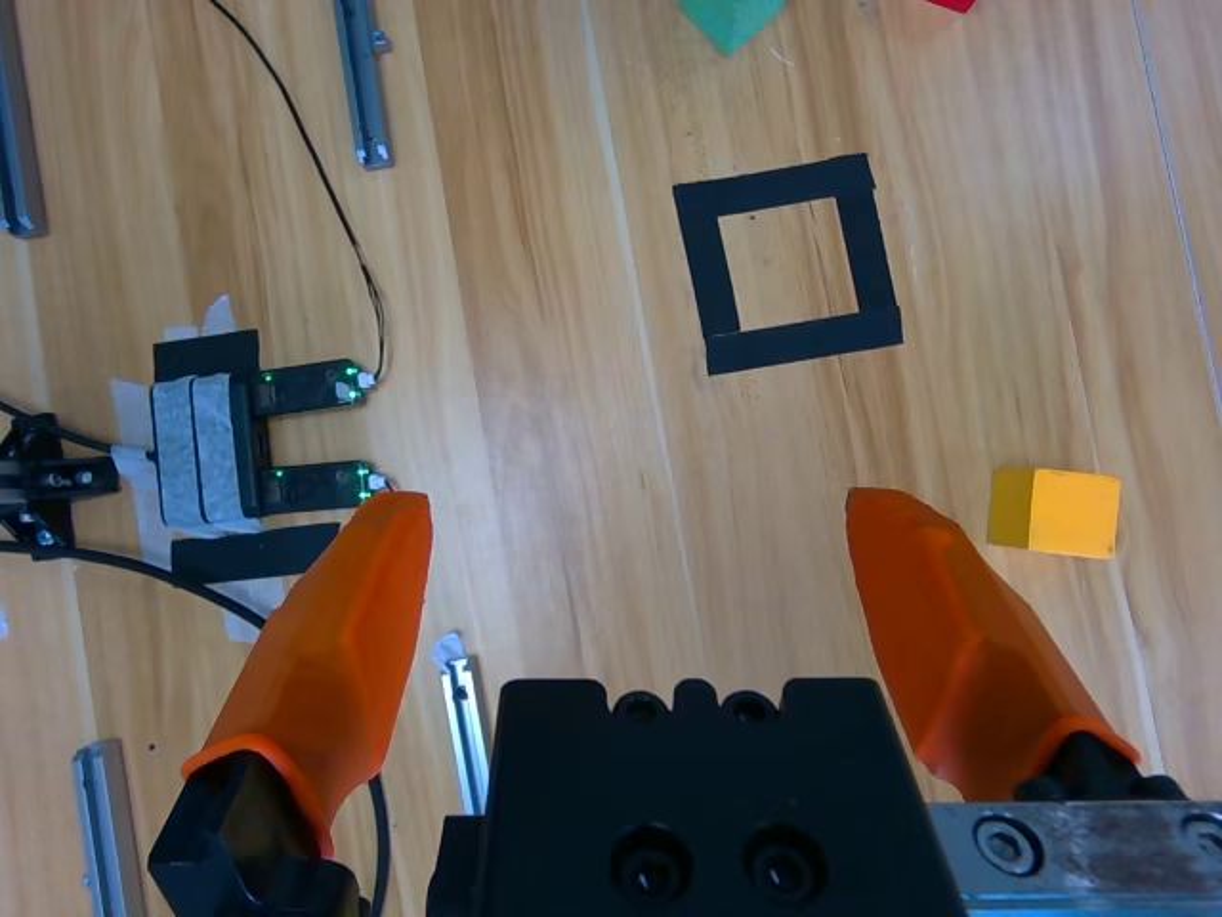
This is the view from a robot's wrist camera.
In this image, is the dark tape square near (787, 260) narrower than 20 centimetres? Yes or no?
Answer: Yes
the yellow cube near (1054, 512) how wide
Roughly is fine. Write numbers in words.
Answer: Four centimetres
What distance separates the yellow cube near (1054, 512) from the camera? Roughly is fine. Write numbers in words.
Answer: Thirty-four centimetres
